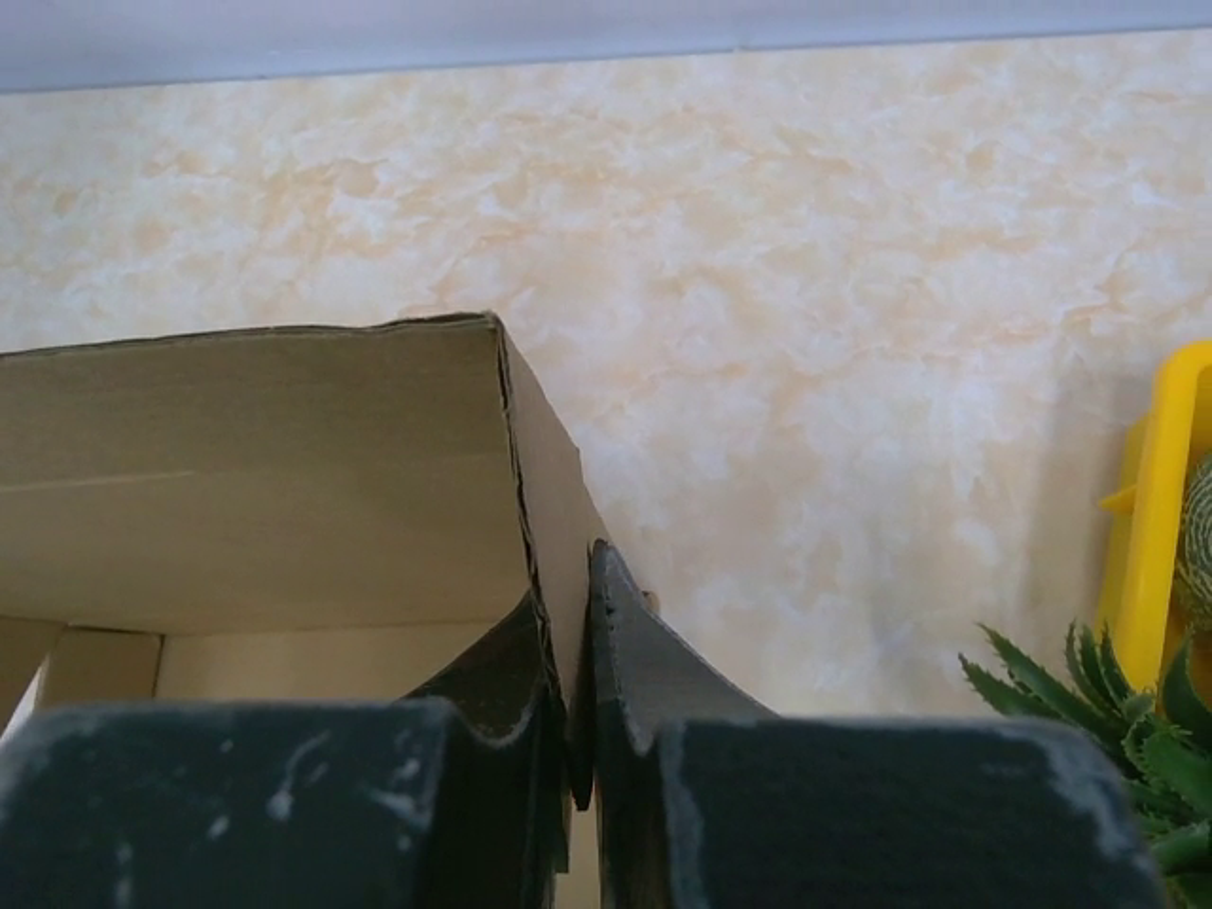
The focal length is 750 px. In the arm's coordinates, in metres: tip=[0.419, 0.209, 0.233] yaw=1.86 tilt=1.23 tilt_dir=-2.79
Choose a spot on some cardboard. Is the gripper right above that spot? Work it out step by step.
Cardboard: at (275, 512)
Going straight down, the gripper lands at: (663, 659)
Error right in the picture ≈ -0.085 m
Error up in the picture ≈ 0.020 m
Picture right, in the arm's axes = (cos(yaw), sin(yaw)) = (cos(1.86), sin(1.86)) = (-0.285, 0.958)
Picture up, in the arm's axes = (-sin(yaw), cos(yaw)) = (-0.958, -0.285)
Move = error right × picture right + error up × picture up = -0.085 × (-0.285, 0.958) + 0.020 × (-0.958, -0.285) = (0.005, -0.087) m
Target = tip + move = (0.419, 0.209) + (0.005, -0.087) = (0.424, 0.122) m
Distance to move = √(0.005² + (-0.087)²) = 0.087 m
Lined up (within 0.02 m)? 0.087 ≥ 0.02, so no
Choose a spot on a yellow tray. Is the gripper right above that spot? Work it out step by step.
Yellow tray: at (1171, 436)
Going straight down, the gripper lands at: (663, 659)
Error right in the picture ≈ 0.204 m
Error up in the picture ≈ 0.076 m
Picture right, in the arm's axes = (cos(yaw), sin(yaw)) = (cos(1.86), sin(1.86)) = (-0.285, 0.958)
Picture up, in the arm's axes = (-sin(yaw), cos(yaw)) = (-0.958, -0.285)
Move = error right × picture right + error up × picture up = 0.204 × (-0.285, 0.958) + 0.076 × (-0.958, -0.285) = (-0.131, 0.174) m
Target = tip + move = (0.419, 0.209) + (-0.131, 0.174) = (0.288, 0.383) m
Distance to move = √((-0.131)² + 0.174²) = 0.218 m
Lined up (within 0.02 m)? 0.218 ≥ 0.02, so no
